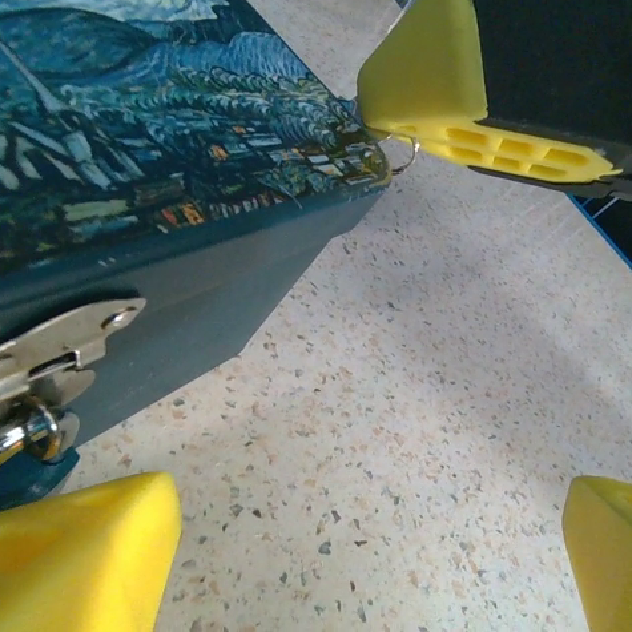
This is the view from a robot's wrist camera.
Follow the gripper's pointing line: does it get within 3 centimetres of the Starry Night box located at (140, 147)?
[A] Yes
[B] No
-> [B]
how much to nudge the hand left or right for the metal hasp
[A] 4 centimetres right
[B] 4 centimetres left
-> [B]
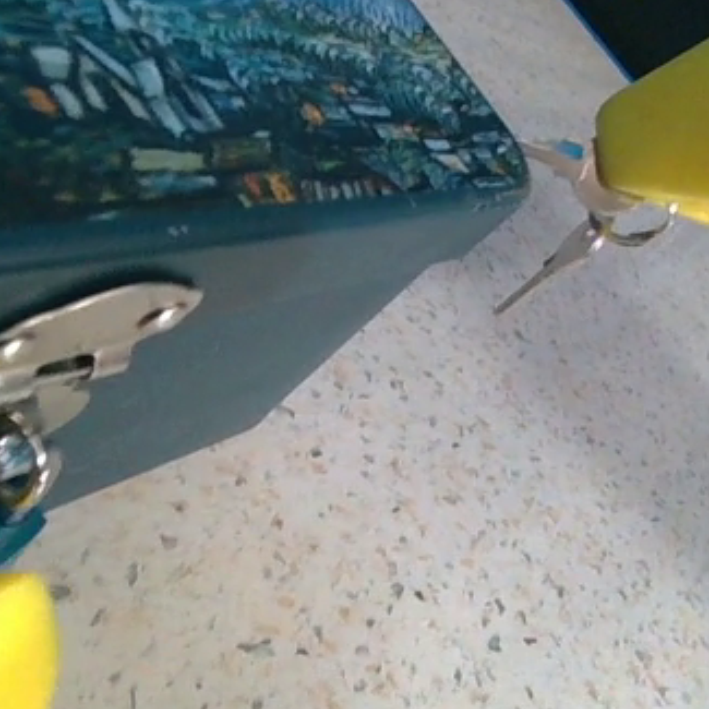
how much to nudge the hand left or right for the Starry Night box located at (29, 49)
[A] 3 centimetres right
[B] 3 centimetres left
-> [B]
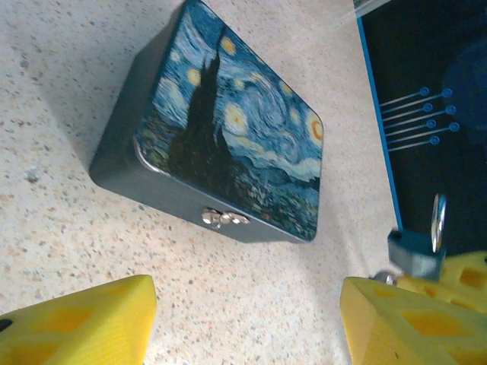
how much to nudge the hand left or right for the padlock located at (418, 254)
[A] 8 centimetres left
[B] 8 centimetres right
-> [B]
